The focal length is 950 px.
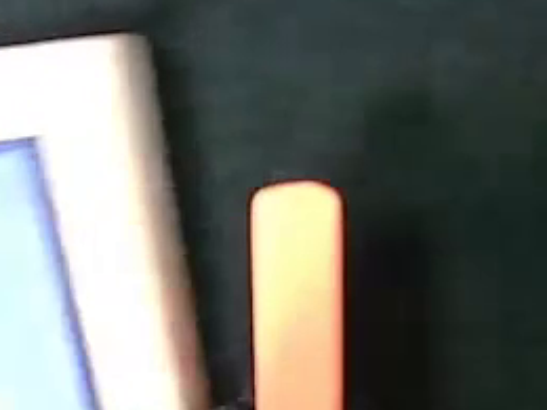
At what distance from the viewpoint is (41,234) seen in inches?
4.72

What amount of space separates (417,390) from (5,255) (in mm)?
54

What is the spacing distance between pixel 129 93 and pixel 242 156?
1.5cm

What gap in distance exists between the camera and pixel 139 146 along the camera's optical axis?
0.116 meters

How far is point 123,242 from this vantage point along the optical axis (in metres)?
0.118

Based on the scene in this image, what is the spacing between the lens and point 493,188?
4.44 inches

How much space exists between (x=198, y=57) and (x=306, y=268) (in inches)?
1.12

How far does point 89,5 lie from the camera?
115 millimetres

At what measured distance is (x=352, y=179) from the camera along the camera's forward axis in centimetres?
11.5

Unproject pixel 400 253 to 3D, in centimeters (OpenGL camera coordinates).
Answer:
(1.6, -0.6, -11.7)

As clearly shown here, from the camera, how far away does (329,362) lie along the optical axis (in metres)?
0.107

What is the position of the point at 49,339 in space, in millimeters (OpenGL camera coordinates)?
(-28, -17, -123)

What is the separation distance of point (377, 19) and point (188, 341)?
1.83 inches

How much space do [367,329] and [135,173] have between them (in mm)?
34

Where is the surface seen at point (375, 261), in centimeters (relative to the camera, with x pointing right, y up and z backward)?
(1.3, -0.7, -11.8)

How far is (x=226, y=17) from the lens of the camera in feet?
0.370

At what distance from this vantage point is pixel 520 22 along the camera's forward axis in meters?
0.107
